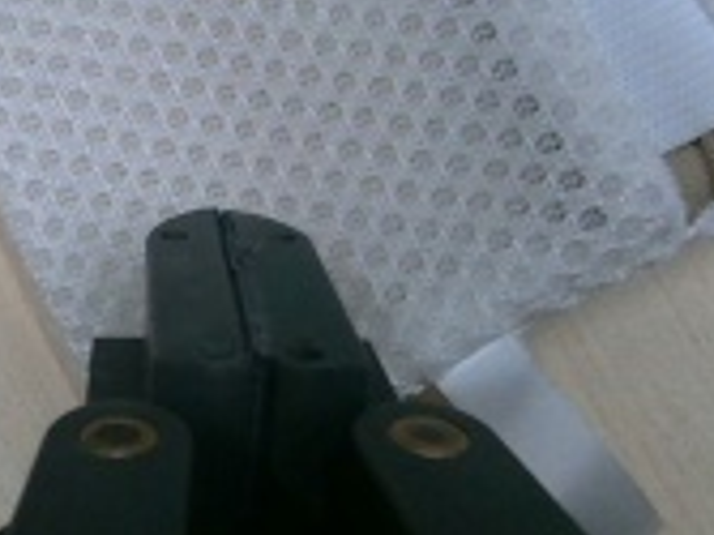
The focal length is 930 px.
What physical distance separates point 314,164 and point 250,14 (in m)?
0.020

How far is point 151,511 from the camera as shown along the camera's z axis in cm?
5.5

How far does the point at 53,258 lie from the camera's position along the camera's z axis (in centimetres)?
10.8

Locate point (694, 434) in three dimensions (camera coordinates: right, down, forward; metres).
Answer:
(0.038, 0.019, 0.120)

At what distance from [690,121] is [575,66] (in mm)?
15

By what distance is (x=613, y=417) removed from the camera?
11.8 centimetres

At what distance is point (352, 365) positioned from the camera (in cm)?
6.9

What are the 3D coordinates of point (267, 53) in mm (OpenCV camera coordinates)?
(-11, -26, 112)

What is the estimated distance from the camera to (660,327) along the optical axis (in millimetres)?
120

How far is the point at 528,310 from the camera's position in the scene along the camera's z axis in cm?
11.6

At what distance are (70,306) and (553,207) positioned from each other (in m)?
0.058

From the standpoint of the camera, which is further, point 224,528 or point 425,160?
point 425,160

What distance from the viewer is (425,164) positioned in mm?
113

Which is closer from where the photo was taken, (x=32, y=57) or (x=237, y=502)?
(x=237, y=502)

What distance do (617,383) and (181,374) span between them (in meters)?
0.066

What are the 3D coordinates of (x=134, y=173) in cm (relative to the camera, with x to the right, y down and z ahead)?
(-2.7, -1.1, 10.9)

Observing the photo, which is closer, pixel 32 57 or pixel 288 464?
pixel 288 464

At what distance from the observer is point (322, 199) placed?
0.112 m

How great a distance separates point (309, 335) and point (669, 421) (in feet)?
0.205

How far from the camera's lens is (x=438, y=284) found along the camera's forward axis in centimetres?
11.4

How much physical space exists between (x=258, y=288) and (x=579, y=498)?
0.056 meters
